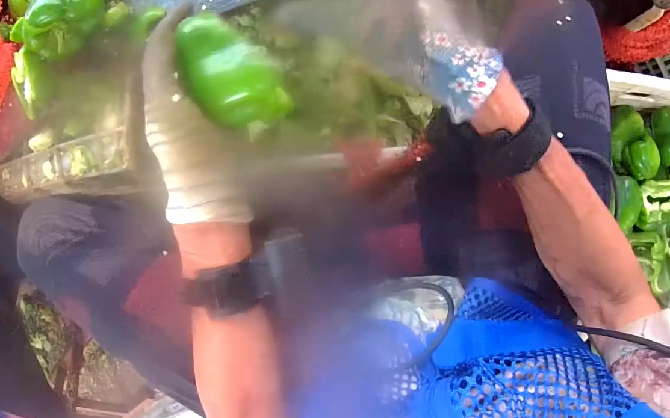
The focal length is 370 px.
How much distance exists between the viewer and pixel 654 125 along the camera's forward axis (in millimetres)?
417

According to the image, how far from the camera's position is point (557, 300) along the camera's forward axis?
28.1 centimetres

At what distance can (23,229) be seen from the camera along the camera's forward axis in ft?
0.867

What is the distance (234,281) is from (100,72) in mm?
281

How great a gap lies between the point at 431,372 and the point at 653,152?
0.483 metres

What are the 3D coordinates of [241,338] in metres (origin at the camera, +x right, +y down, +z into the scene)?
(-0.069, 0.095, 0.257)

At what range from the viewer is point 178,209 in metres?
0.228

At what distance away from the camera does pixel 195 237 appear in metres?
0.238

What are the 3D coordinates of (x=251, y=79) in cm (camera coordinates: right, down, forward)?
(-5.3, -8.5, 22.6)

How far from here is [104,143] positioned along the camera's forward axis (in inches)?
13.47

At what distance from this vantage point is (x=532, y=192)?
0.224 metres

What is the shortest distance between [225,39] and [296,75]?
0.230 metres

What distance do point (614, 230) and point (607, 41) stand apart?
0.409 meters

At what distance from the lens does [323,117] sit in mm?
421

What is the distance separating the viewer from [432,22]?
189 millimetres

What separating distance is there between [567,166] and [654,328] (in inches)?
4.93

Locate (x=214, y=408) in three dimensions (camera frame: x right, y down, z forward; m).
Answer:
(-0.095, 0.155, 0.249)
